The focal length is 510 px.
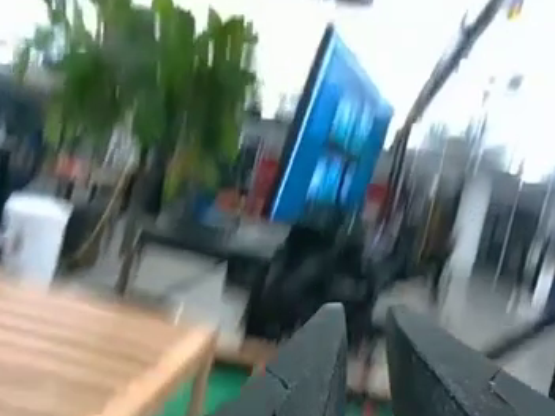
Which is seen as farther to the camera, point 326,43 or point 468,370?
point 326,43

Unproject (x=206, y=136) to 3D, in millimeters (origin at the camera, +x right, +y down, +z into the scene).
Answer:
(-70, -71, 530)

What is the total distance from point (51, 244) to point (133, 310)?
3.669 meters

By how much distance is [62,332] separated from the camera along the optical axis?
0.363 m

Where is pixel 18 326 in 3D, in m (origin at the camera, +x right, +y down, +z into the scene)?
(-0.175, 0.081, 0.358)

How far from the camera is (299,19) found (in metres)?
3.390

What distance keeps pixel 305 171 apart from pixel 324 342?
3.679 ft

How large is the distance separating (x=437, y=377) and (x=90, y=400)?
24.6cm

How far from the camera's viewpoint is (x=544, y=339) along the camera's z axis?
0.749m

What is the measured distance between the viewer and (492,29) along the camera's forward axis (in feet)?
10.530

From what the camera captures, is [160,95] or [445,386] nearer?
[445,386]

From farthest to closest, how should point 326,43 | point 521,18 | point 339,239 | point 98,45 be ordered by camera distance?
point 521,18
point 326,43
point 339,239
point 98,45

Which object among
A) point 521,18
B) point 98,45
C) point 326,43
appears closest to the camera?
point 98,45

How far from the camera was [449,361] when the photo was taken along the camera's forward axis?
74 millimetres

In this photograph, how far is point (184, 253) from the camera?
1.248 m

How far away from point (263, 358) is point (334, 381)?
83.5 centimetres

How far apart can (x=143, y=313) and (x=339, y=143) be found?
964 millimetres

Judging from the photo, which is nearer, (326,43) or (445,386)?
(445,386)

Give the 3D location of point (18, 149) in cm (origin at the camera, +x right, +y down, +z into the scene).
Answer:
(-218.2, -48.7, 455.0)

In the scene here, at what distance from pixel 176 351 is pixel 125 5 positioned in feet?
1.077

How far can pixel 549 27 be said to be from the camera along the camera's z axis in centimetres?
310.8

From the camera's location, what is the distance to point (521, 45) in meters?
3.191

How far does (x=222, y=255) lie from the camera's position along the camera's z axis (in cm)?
122.8
